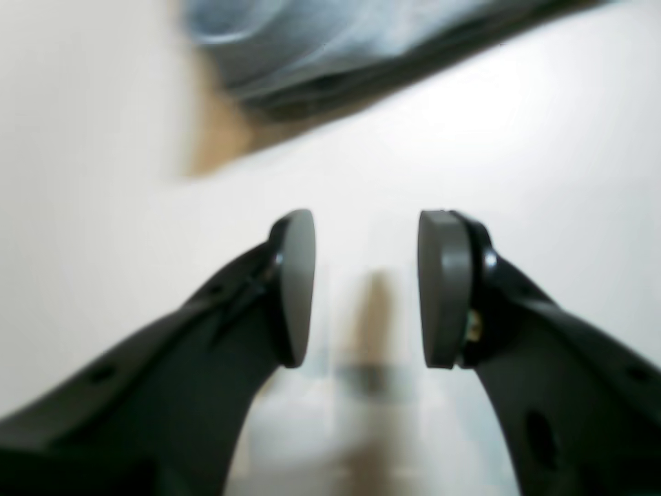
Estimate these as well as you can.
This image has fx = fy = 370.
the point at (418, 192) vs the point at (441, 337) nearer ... The point at (441, 337).
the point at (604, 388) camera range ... 5.1 centimeters.
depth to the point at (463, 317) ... 8.2 centimeters.
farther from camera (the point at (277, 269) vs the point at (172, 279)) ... The point at (172, 279).
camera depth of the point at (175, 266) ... 16.5 centimeters.
